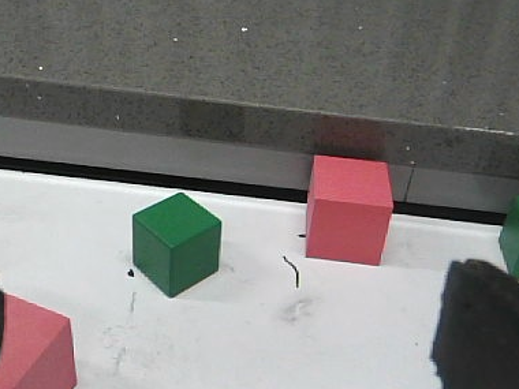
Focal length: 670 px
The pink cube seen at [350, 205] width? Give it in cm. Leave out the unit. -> 6.3
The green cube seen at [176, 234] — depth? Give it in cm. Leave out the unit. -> 47.8
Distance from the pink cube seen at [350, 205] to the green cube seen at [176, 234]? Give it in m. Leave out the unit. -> 0.132
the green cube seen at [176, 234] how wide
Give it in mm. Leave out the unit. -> 72
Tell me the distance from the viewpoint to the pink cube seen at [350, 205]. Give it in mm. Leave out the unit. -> 504
